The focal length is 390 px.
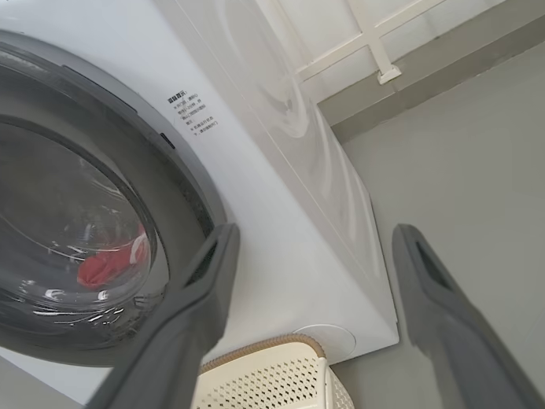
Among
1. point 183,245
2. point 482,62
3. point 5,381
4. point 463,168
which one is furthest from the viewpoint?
point 5,381

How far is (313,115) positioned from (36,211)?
49.5 cm

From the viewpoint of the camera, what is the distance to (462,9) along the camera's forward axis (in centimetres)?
126.4

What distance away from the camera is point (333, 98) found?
141.1 centimetres

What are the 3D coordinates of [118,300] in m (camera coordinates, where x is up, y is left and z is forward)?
(-0.145, 0.232, 0.596)

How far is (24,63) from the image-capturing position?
343 millimetres

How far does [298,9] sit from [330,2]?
0.110 metres

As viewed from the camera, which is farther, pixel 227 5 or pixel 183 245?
pixel 227 5

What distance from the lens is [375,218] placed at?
90.4cm

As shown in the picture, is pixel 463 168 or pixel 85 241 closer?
pixel 85 241

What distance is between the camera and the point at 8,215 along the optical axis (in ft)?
1.973

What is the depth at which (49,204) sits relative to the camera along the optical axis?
0.596m

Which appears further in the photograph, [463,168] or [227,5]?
[463,168]

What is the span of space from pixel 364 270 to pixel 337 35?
39.60 inches

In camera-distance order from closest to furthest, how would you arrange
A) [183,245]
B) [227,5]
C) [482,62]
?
[183,245]
[227,5]
[482,62]

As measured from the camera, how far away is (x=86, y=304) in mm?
611

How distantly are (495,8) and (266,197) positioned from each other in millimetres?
1252

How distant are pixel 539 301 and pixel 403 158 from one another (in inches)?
21.99

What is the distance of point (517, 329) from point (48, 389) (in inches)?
49.45

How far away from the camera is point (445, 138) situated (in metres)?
0.980

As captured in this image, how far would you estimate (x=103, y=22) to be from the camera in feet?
1.185

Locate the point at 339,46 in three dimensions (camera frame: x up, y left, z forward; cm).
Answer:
(52.9, -22.1, 127.6)

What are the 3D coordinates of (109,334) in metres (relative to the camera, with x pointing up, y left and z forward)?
(-0.193, 0.242, 0.589)
